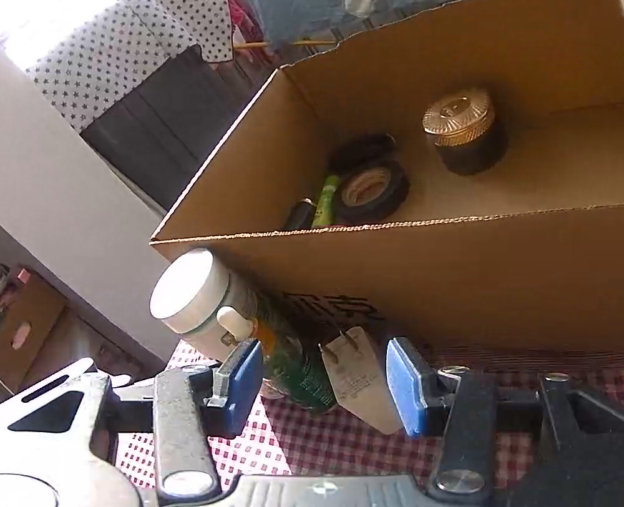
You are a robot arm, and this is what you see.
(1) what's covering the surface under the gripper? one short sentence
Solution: It's covered with a red and white checked cloth.
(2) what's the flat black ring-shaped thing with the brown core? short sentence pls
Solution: It looks like a roll of black tape.
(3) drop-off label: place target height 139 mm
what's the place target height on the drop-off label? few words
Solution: 139 mm
(4) i need the depth for the spot seen at x=455, y=273
Reply in plain English.
Solution: The distance from the camera to the spot seen at x=455, y=273 comes out to 7.0 inches.
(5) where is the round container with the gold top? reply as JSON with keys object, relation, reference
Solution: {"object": "round container with gold top", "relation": "in", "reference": "cardboard box"}
(6) What's the distance from my viewpoint to the spot seen at x=326, y=198? Reply in plain English.
Solution: The distance between the lens and the spot seen at x=326, y=198 is 15.0 inches.
